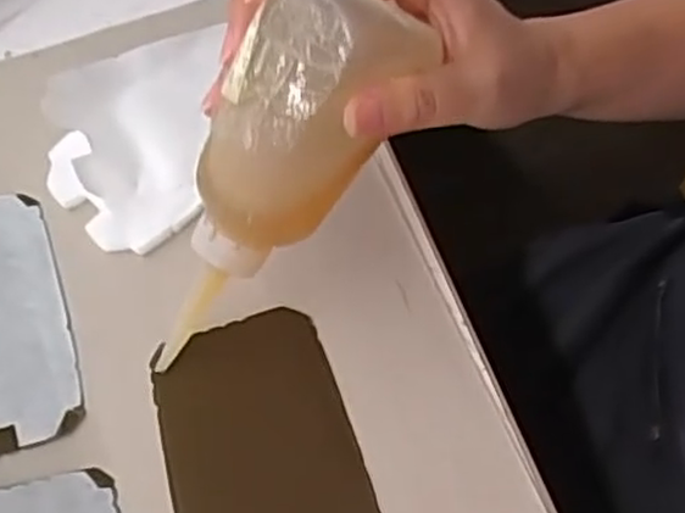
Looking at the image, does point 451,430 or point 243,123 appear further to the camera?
point 451,430

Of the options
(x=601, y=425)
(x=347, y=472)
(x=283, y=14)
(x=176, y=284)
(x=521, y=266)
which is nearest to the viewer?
(x=283, y=14)

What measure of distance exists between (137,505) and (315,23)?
0.20 metres

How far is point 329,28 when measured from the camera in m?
0.27

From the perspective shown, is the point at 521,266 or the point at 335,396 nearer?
the point at 335,396

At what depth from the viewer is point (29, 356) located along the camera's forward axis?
14.04 inches

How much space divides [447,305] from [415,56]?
11.7 centimetres

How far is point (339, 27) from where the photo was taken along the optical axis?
10.67 inches

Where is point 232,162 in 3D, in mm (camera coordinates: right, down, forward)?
(-39, -33, 296)

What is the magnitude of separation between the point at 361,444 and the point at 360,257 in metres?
0.08

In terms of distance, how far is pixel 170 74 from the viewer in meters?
0.40

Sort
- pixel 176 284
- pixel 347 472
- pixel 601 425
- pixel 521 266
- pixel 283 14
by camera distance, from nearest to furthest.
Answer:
pixel 283 14 → pixel 347 472 → pixel 176 284 → pixel 601 425 → pixel 521 266

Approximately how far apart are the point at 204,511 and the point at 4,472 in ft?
0.28

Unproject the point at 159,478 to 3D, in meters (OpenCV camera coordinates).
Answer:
(-0.074, 0.090, 0.334)

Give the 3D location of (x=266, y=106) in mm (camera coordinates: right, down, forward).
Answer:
(-26, -51, 283)

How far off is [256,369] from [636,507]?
8.00 inches

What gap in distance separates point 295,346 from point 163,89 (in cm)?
14.1

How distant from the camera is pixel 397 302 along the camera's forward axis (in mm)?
362

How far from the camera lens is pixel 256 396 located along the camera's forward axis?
1.131 ft

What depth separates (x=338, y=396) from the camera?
34.5cm

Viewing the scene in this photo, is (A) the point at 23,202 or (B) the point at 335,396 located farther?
(A) the point at 23,202

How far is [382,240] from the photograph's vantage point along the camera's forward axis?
1.217ft

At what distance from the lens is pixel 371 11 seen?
0.27 meters
